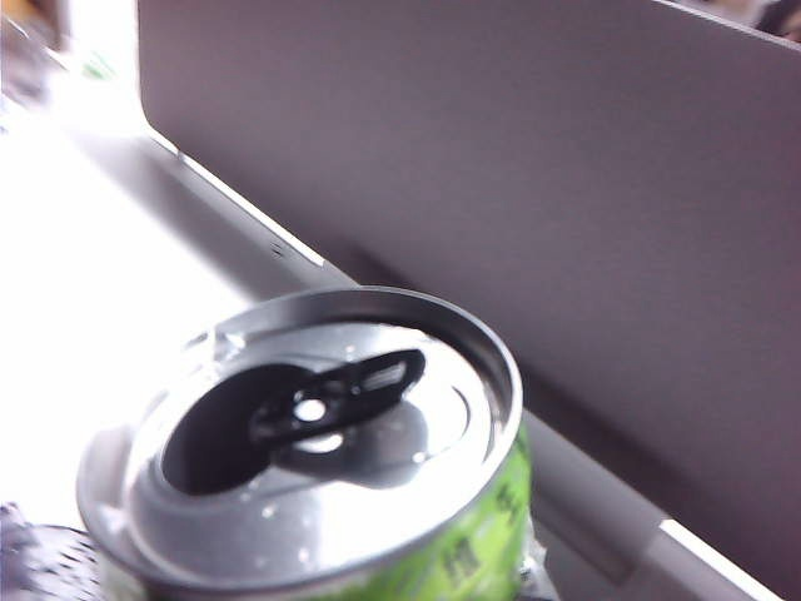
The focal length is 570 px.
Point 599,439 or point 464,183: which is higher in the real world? It's point 464,183.
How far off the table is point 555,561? It's 0.0 centimeters up.
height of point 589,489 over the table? It's 3.5 centimeters up.
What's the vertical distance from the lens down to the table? The camera is at 35.2 centimeters.
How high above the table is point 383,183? It's 14.3 centimeters up.
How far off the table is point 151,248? It's 0.0 centimeters up.
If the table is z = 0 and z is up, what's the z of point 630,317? It's 15.7 centimeters up.
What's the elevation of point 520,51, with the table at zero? Its height is 28.6 centimeters.
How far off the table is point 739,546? Its height is 5.2 centimeters.
